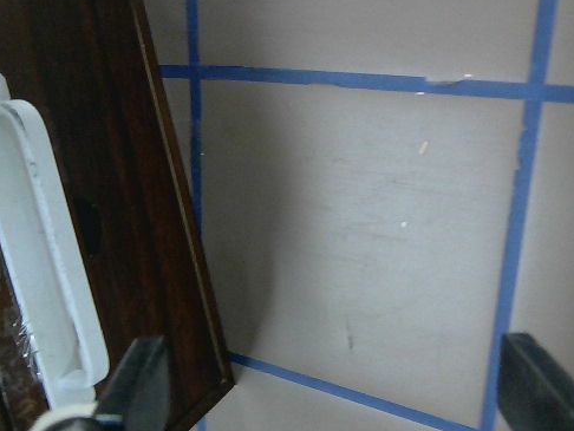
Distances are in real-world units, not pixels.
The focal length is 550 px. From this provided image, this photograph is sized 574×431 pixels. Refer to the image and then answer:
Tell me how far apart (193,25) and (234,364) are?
0.895 feet

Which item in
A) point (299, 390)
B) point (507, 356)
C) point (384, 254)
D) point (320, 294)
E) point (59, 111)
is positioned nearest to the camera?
point (507, 356)

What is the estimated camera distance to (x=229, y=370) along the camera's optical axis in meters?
0.465

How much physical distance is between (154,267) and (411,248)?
181 mm

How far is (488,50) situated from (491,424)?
0.807ft

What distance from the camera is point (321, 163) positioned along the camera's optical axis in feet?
1.261

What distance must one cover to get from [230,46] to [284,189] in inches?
4.27

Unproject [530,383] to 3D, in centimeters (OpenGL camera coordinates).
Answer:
(5.4, -3.7, -12.3)

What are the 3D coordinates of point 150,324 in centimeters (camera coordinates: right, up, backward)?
(-9.6, -7.6, -38.9)

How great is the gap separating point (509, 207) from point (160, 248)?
0.241 meters

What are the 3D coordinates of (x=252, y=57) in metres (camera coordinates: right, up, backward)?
(-0.024, 0.111, -0.387)

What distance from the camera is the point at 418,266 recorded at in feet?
1.217

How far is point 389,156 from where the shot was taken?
36.1cm

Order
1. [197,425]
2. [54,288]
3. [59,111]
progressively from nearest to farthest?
[54,288], [59,111], [197,425]

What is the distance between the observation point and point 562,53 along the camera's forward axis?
30.1 centimetres

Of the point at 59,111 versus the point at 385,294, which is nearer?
the point at 59,111

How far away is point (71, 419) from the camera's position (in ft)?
0.342

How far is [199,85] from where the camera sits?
41.2 cm

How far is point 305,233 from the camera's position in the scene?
1.328ft

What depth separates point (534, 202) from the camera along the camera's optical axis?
32.7 centimetres

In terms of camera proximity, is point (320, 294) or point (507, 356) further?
point (320, 294)

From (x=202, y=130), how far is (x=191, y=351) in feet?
0.554
